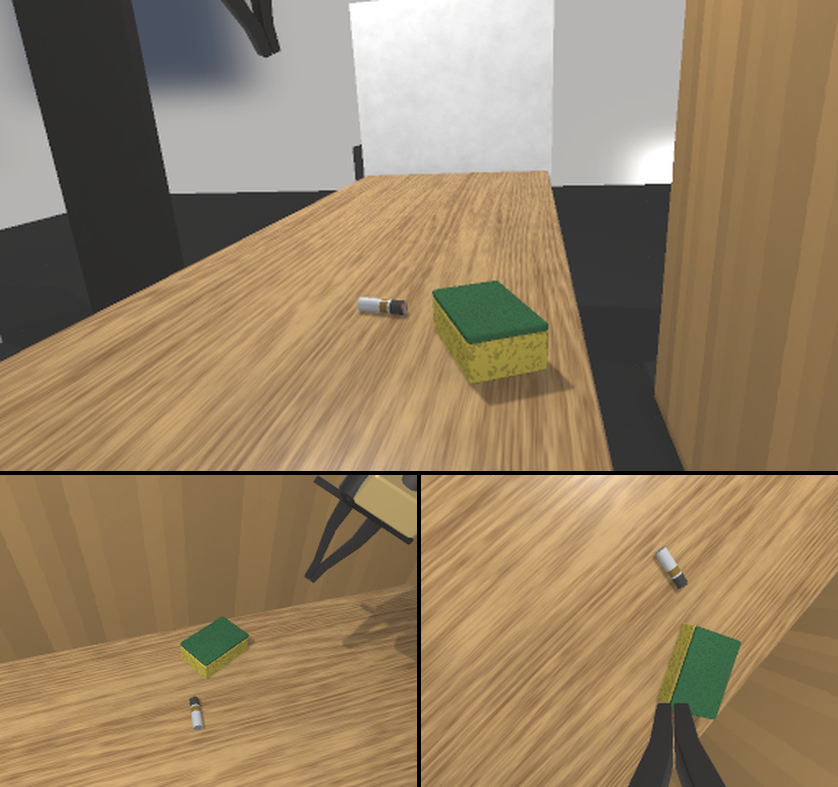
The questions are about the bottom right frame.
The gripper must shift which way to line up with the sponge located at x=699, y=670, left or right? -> right
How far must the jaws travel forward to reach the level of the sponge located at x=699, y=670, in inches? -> 8.2 in
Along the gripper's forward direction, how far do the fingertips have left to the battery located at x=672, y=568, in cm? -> 25.8 cm
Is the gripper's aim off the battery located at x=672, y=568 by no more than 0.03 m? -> yep
